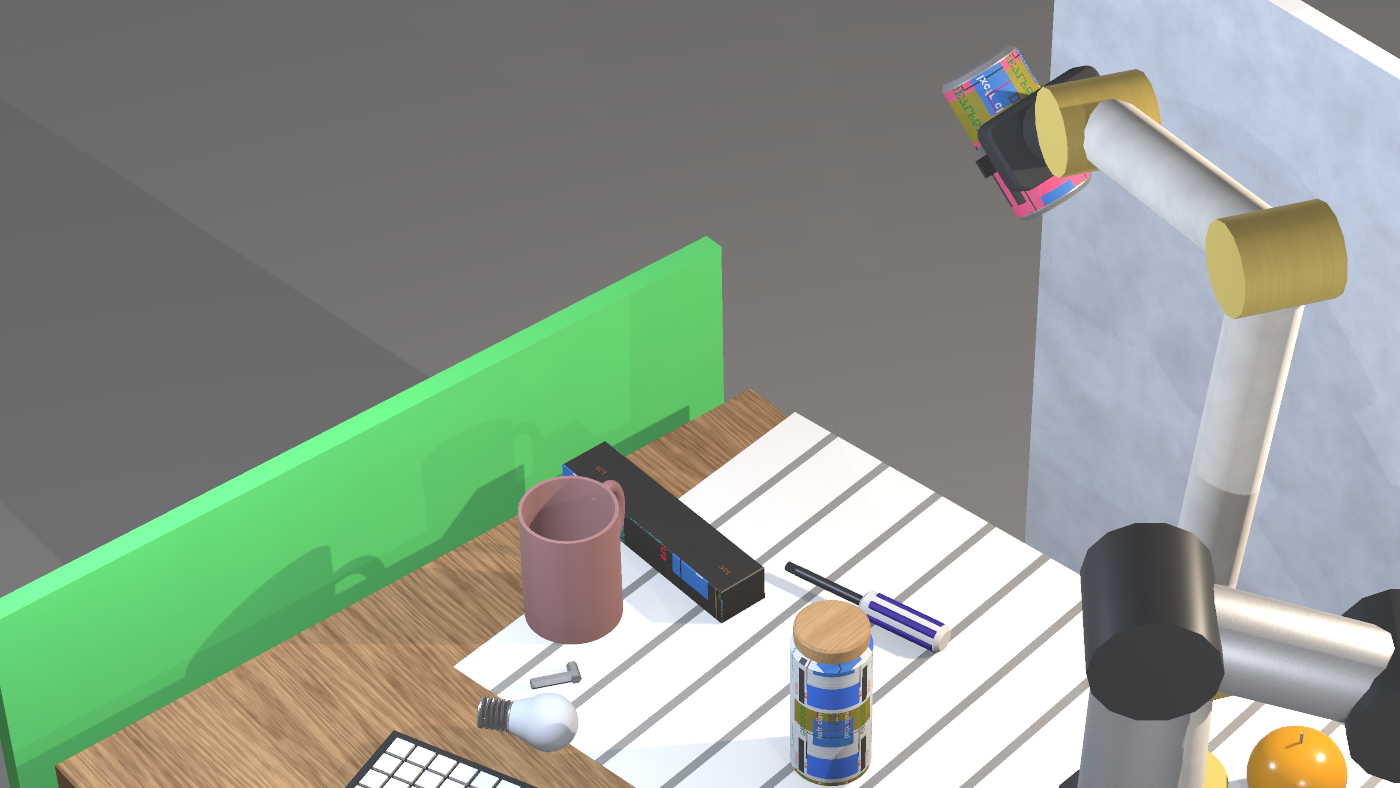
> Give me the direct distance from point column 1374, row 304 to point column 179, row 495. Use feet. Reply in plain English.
roughly 5.4 ft
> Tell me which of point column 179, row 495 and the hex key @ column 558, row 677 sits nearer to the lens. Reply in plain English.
The hex key @ column 558, row 677 is in front.
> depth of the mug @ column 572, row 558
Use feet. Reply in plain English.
The mug @ column 572, row 558 sits about 9.5 ft away.
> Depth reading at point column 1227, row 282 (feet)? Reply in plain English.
Around 7.7 ft.
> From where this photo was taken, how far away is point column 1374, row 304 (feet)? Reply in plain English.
Estimated at 10.0 ft.
